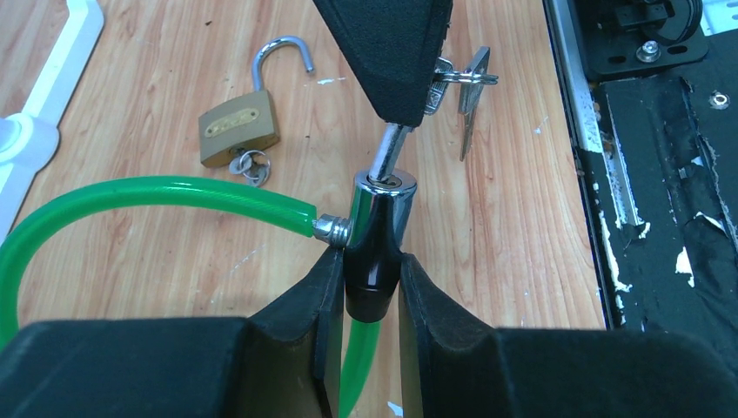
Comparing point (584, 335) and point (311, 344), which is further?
point (311, 344)

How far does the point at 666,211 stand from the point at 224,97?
1.149 ft

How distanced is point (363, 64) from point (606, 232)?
195mm

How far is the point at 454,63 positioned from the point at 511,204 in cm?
12.4

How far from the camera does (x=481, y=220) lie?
0.245 m

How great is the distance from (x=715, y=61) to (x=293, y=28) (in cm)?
32.5

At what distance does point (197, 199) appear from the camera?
5.60 inches

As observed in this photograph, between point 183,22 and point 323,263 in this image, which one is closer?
point 323,263

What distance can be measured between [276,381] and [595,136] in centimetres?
26.2

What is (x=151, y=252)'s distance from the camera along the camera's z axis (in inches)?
11.98

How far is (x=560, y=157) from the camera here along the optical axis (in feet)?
0.807

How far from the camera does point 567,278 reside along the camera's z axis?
0.220 m

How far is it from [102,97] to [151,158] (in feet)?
0.396

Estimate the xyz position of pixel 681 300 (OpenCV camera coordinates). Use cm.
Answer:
(16.6, 4.7, 20.2)

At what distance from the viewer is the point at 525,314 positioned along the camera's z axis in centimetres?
21.9

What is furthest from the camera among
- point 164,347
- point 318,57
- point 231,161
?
point 318,57

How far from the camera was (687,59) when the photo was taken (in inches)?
9.40

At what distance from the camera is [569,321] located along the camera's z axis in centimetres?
21.2

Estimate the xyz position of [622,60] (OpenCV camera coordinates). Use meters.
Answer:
(0.169, -0.104, 0.254)

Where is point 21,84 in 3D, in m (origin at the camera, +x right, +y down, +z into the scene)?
(-0.416, -0.150, 0.437)

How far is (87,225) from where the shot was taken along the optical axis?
1.093 ft

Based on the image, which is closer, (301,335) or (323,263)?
(301,335)

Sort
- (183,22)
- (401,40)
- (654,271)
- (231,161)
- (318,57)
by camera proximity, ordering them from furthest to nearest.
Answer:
(183,22) > (318,57) > (231,161) > (654,271) > (401,40)
